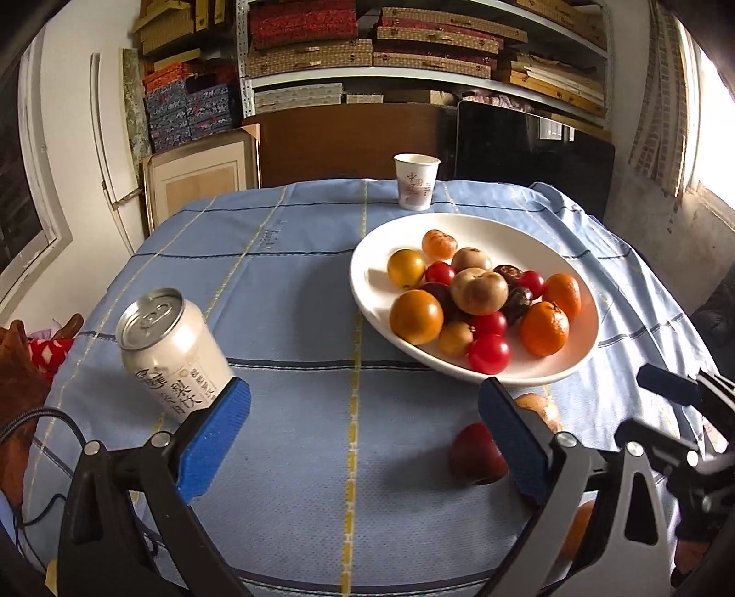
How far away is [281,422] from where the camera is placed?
7.09 inches

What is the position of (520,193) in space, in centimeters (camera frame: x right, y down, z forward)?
(34.0, -23.6, 51.1)

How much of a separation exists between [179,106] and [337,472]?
161.3 centimetres

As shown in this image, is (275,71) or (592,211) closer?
(275,71)

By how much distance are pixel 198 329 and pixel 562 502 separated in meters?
0.18

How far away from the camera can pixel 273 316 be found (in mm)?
259

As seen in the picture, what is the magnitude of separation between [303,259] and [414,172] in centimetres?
21.7

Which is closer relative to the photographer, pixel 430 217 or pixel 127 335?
pixel 127 335

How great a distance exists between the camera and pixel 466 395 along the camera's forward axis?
19.2cm

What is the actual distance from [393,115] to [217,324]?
45.09 inches

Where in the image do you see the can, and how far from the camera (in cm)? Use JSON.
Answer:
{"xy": [169, 348], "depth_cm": 12.7}

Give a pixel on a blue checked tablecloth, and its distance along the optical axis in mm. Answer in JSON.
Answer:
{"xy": [275, 285], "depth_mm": 295}

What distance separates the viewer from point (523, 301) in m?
0.21

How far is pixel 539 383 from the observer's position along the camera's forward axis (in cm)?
15.6

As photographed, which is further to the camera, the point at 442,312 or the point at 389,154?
the point at 389,154

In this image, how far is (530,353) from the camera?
20.4cm

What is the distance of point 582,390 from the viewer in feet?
0.60

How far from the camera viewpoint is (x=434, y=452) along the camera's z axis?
6.37 inches

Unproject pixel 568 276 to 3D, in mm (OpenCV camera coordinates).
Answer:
(194, -25, 216)
